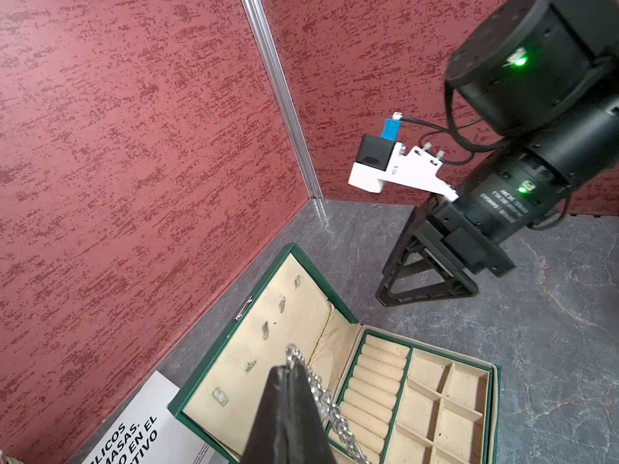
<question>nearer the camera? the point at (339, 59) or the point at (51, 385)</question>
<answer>point at (51, 385)</answer>
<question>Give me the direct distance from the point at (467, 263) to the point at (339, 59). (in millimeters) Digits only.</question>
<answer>619</answer>
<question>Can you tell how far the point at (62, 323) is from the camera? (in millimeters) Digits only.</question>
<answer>442</answer>
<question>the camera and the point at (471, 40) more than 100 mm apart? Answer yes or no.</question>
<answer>yes</answer>
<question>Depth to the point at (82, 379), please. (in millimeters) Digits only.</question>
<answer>476</answer>
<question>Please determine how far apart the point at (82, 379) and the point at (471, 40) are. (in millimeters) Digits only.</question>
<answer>743</answer>
